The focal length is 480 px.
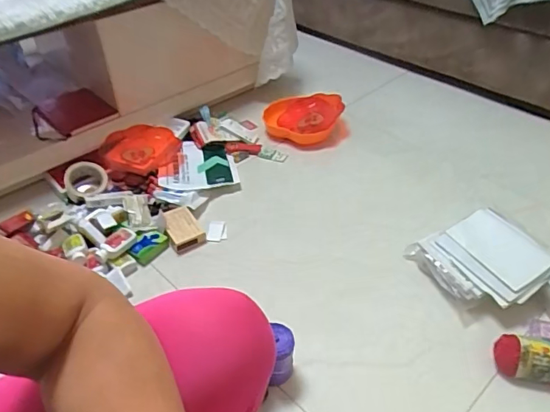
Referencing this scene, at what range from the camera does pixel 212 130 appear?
1.430m

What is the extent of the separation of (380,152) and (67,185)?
2.872 feet

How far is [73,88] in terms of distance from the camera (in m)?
1.447

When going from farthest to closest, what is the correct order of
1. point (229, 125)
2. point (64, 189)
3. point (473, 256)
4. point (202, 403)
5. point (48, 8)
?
point (229, 125) → point (64, 189) → point (48, 8) → point (473, 256) → point (202, 403)

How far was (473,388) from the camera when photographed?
0.841m

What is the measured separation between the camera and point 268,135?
1.471 meters

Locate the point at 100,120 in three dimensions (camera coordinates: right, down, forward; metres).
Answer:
(-0.501, -0.247, 1.383)

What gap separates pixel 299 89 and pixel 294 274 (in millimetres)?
790

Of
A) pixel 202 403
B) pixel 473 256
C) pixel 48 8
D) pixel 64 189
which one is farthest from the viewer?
pixel 64 189

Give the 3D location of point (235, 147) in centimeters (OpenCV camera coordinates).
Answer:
(-11.3, -16.8, 139.2)

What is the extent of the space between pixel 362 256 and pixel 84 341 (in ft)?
2.793

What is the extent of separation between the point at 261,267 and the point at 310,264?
10.8cm

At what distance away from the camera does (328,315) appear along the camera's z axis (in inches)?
37.14

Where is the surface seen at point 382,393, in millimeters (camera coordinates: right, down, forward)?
(195, 338, 870)

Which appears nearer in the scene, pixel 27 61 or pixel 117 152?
pixel 117 152

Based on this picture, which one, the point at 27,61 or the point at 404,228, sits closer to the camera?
the point at 404,228

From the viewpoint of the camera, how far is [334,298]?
0.986m

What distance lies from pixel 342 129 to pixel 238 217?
1.611ft

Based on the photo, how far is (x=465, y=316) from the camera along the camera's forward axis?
948 millimetres

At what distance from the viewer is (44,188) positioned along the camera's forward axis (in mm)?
1298

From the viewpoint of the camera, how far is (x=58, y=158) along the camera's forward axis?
1.298 meters

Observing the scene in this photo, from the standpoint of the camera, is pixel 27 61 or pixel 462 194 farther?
pixel 27 61

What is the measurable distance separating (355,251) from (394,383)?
0.321 m
